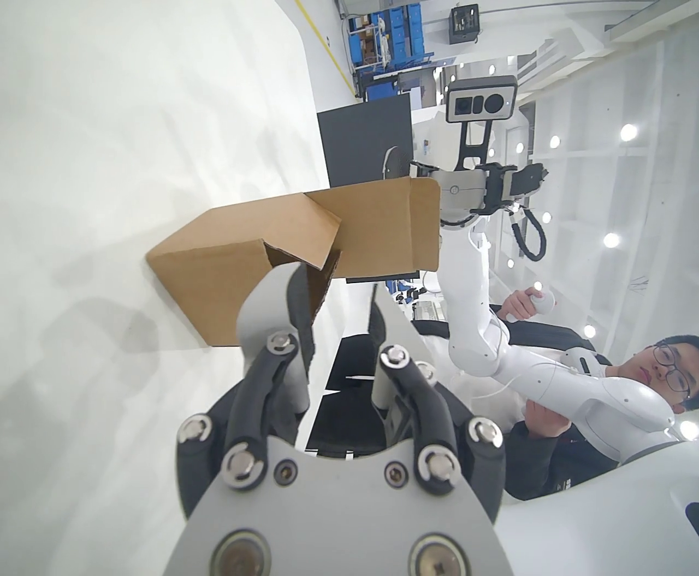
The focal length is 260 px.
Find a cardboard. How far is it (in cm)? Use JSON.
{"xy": [372, 228], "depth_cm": 20.1}
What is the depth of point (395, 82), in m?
5.698
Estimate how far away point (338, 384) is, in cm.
85.0
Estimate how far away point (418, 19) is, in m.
4.889
